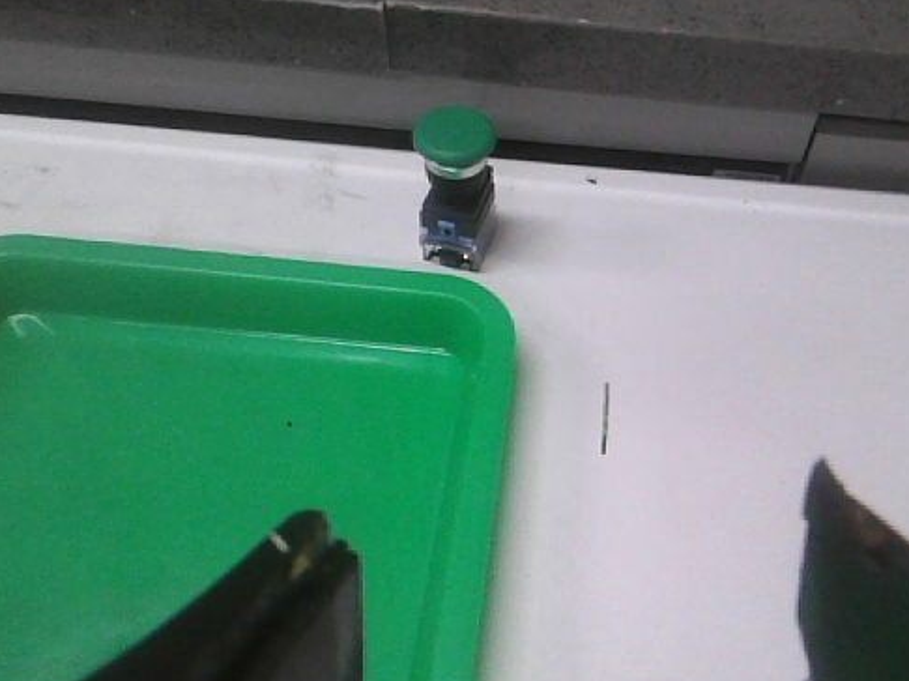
How wide is the green button at pixel <455, 135>, so I know how far to open the claw? In cm, please. Round it. Answer in JSON.
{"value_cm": 4}

